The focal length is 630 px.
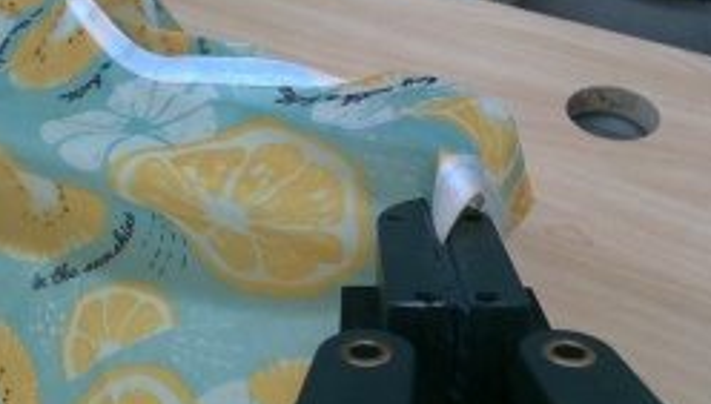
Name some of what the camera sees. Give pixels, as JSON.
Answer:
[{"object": "white ribbon", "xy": [147, 64]}]

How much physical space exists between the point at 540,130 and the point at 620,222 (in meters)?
0.072

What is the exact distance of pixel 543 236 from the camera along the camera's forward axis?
0.273 meters

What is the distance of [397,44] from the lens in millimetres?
397

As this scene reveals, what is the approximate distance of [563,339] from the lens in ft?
0.235

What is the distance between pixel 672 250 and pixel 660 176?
4.9cm

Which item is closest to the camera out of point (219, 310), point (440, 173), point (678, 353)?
point (440, 173)

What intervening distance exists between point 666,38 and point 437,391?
63.28 inches

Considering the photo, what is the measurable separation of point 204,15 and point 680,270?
0.340m

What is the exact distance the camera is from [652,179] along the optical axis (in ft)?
0.968

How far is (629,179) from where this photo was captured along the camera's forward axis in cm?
29.6

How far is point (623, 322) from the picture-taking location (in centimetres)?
23.8

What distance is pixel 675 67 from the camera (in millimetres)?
363

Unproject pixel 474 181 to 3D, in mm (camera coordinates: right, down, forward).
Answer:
(22, -4, 114)

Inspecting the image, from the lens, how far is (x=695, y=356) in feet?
0.739

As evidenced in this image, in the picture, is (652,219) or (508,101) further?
(508,101)

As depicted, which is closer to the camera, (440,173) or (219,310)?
(440,173)

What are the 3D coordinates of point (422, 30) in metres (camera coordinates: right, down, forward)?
(0.045, -0.113, 0.409)
